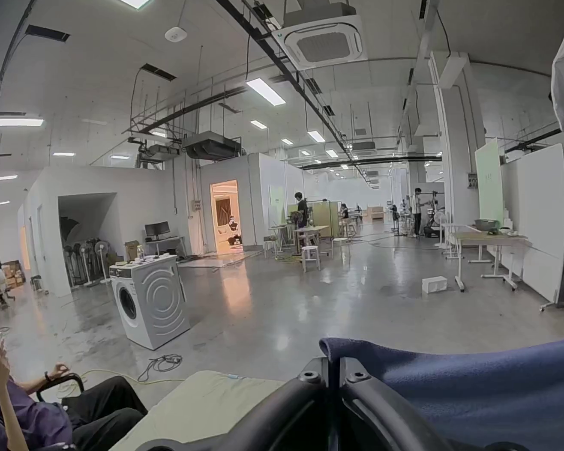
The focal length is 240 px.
Query: How far back from the lens is point [202, 133]? Roughly is fine.
Result: 625 centimetres.
Query: Say the depth of point [347, 108]. Roughly is fine.
Result: 701 centimetres.
Query: Does the gap between the lens and point [463, 329] exceed 400 centimetres? Reply YES or NO.
Result: NO.
